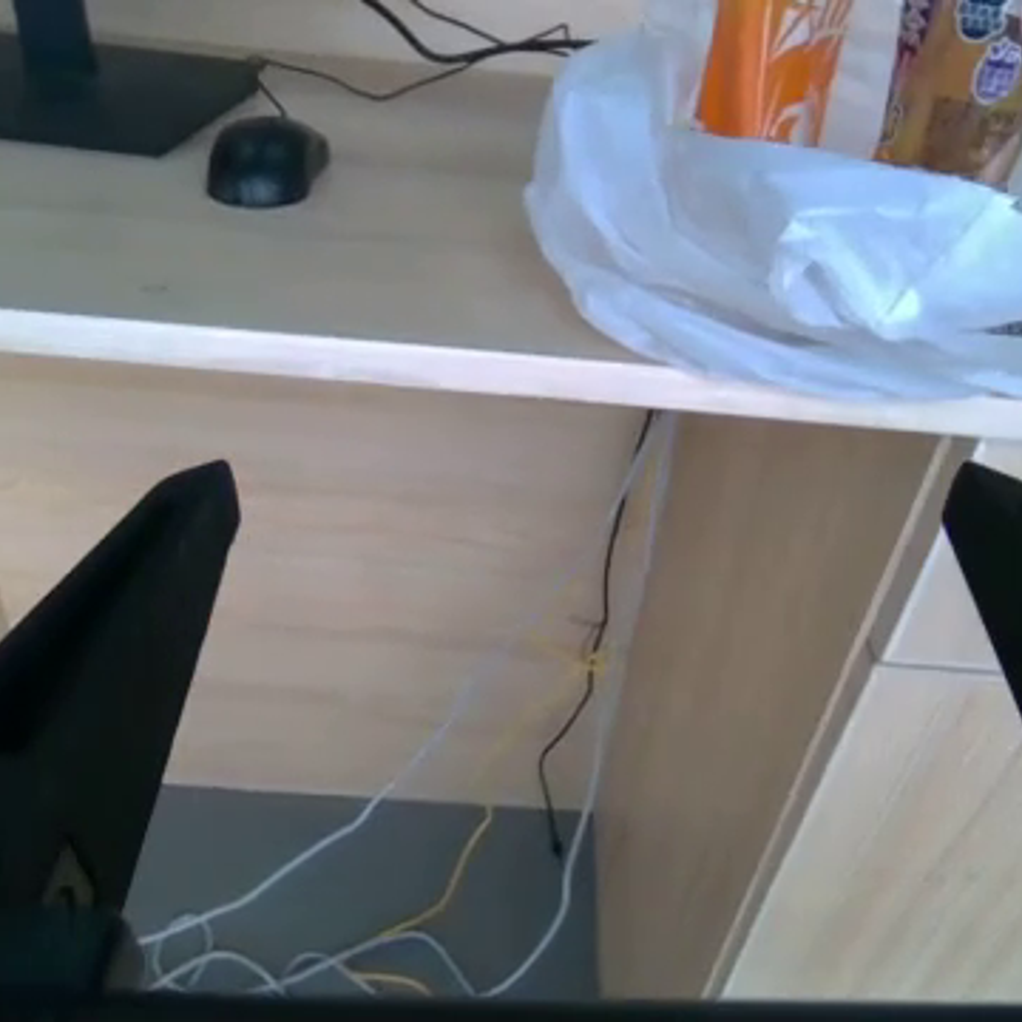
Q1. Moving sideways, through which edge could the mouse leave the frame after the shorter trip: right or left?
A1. Left.

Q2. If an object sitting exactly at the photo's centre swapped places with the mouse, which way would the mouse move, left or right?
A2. Right.

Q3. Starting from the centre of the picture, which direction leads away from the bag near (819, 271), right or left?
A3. Left.

